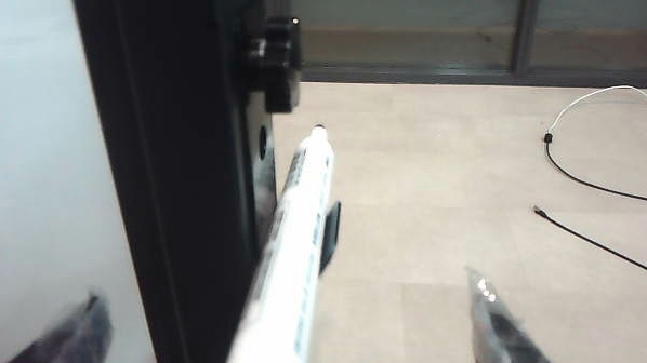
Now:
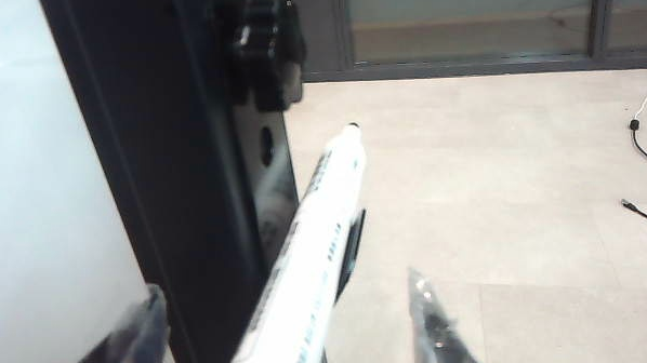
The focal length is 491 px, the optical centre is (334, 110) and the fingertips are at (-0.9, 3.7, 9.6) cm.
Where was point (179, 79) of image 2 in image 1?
[208, 81]
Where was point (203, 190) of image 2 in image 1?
[216, 178]
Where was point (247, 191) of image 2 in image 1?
[249, 181]
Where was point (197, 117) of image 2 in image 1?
[219, 114]
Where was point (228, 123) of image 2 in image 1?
[241, 121]
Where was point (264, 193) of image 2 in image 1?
[258, 184]
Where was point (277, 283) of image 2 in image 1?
[272, 262]
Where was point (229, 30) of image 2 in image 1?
[246, 41]
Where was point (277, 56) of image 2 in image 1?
[289, 67]
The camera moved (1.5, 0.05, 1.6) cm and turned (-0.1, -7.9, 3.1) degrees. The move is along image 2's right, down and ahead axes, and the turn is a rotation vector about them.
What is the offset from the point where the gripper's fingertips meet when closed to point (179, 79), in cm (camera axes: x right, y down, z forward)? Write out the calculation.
Same point in image 1: (208, 81)
Lens distortion: small
Without the rotation = (208, 81) rotated by (0.1, 7.9, -3.1) degrees = (277, 86)
Disparity in x = 277 − 179 = 98 px
Pixels from centre = 277 − 334 = -57 px
Depth = (focal length × move right − pixels from centre × move ahead) / disparity = (491 × 1.5 − (-57) × 1.6) / 98 = (736.5 − (-91.2)) / 98 = 827.7 / 98 = 8.4 cm
Right of the camera = (x − centre x) × depth / focal length = (179 − 334) × 8.4 / 491 = -2.7 cm
Down from the camera = (y − centre y) × depth / focal length = (79 − 110) × 8.4 / 491 = -0.5 cm
Offset = (right, down, depth) − fingertips = (-2.7, -0.5, 8.4) − (-0.9, 3.7, 9.6) = (-1.8, -4.2, -1.2) cm
Between the fingers? no
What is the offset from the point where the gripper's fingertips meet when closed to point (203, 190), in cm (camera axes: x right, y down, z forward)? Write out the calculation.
Same point in image 1: (216, 178)
Lens distortion: small
Without the rotation = (216, 178) rotated by (0.1, 7.9, -3.1) degrees = (289, 180)
Disparity in x = 289 − 203 = 86 px
Pixels from centre = 289 − 334 = -45 px
Depth = (focal length × move right − pixels from centre × move ahead) / disparity = (491 × 1.5 − (-45) × 1.6) / 86 = (736.5 − (-72)) / 86 = 808.5 / 86 = 9.4 cm
Right of the camera = (x − centre x) × depth / focal length = (203 − 334) × 9.4 / 491 = -2.5 cm
Down from the camera = (y − centre y) × depth / focal length = (190 − 110) × 9.4 / 491 = 1.5 cm
Offset = (right, down, depth) − fingertips = (-2.5, 1.5, 9.4) − (-0.9, 3.7, 9.6) = (-1.6, -2.2, -0.2) cm
Between the fingers? no
